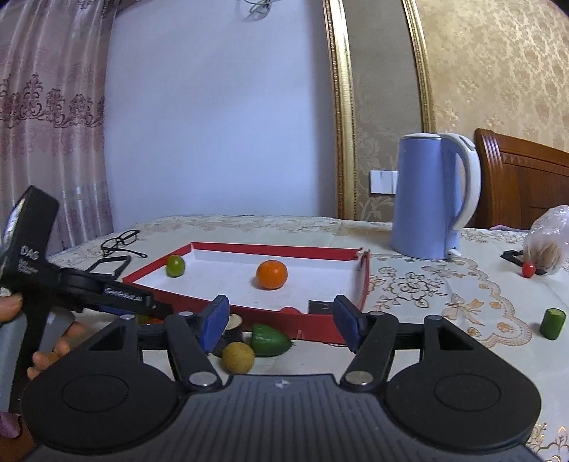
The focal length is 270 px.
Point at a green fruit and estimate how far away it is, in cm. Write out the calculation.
Pixel: (176, 266)
Endpoints: (175, 254), (175, 277)
Apparent size = 277 - 254 = 23 px
Actual size ≈ 3.7 cm
Distance from the camera = focal length × actual size / apparent size = 270 × 3.7 / 23 = 43.4 cm
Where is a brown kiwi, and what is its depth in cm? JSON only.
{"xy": [237, 356], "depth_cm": 20.5}
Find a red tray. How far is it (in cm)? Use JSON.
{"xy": [320, 325], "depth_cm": 23.8}
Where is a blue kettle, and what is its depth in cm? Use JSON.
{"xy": [432, 195], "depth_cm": 41.4}
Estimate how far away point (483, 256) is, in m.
0.42
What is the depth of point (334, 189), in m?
1.09
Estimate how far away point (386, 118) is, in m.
0.90
